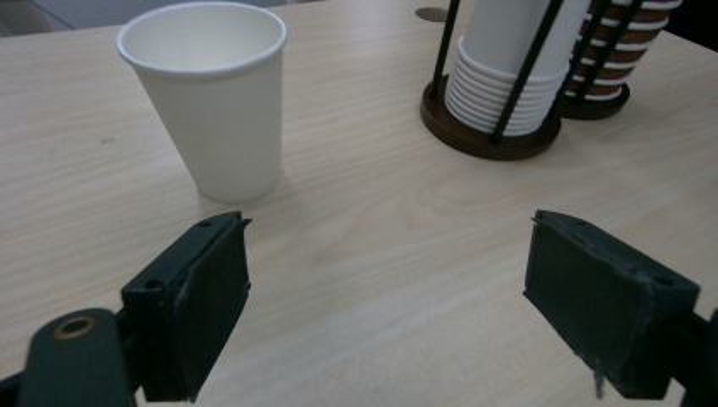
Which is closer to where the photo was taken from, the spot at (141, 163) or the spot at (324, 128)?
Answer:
Of the two, the spot at (141, 163) and the spot at (324, 128), the one nearest the camera is the spot at (141, 163).
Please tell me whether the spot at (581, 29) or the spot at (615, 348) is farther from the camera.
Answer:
Between the spot at (581, 29) and the spot at (615, 348), the object deeper in the scene is the spot at (581, 29).
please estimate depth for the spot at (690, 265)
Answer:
The estimated depth of the spot at (690, 265) from the camera is 8.2 inches.
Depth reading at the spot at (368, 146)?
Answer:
The distance from the camera to the spot at (368, 146) is 10.5 inches.
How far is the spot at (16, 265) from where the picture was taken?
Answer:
The spot at (16, 265) sits 7.2 inches from the camera.
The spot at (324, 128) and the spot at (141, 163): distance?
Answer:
Measured point to point, the spot at (324, 128) and the spot at (141, 163) are 5.0 inches apart.
